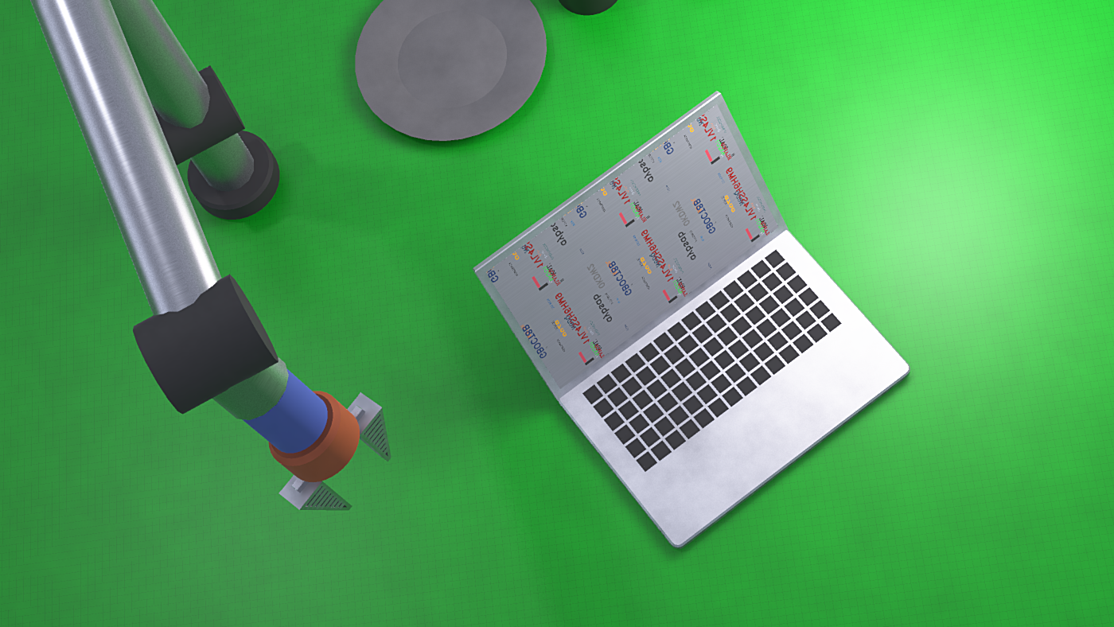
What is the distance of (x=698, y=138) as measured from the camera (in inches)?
74.36

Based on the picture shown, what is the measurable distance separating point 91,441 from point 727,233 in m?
0.73

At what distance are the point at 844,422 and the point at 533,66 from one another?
1.810ft

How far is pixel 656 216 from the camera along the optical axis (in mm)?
1907

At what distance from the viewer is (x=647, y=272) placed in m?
1.93

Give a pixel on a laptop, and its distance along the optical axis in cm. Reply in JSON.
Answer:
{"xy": [688, 325], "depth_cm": 196.1}

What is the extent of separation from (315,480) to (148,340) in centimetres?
21.3

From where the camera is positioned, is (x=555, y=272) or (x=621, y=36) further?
(x=621, y=36)

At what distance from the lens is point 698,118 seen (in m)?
1.88

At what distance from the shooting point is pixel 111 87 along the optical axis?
56.25 inches

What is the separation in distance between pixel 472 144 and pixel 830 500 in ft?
1.90

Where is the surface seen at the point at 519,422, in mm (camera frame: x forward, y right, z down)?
(1959, -41, 117)

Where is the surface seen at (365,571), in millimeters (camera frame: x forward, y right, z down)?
(1921, -201, 272)

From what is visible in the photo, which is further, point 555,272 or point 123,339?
point 123,339

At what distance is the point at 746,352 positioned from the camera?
194.1cm

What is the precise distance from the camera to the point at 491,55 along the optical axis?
2.12m

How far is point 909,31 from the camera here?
6.787 feet
